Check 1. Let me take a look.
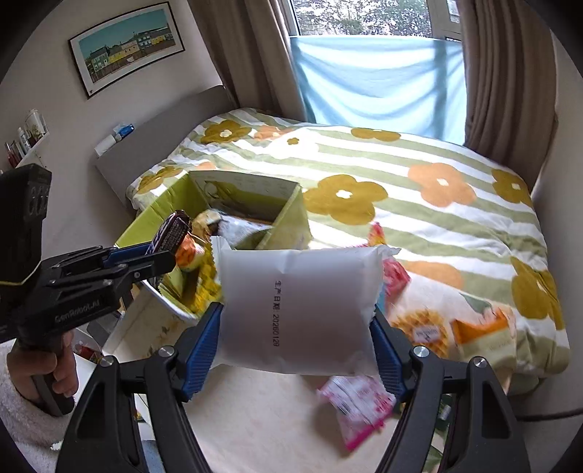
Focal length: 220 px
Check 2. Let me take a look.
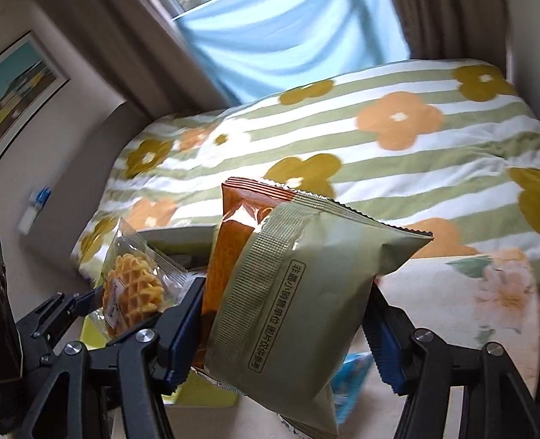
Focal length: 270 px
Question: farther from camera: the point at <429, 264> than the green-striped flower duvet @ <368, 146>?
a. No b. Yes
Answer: a

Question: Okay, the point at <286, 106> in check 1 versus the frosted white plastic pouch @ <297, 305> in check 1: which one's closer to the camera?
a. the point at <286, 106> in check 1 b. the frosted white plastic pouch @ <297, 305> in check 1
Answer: b

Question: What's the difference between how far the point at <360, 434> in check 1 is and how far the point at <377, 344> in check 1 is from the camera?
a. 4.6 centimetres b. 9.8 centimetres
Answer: b

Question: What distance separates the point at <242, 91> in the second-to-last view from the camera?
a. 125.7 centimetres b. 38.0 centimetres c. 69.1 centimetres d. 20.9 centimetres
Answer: a

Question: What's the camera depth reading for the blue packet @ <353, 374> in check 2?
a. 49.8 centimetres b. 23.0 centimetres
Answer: b

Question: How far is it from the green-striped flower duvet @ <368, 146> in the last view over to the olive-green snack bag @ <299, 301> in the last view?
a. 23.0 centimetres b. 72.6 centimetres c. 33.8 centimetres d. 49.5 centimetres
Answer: b

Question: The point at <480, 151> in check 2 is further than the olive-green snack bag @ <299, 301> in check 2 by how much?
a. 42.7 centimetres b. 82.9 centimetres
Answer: a

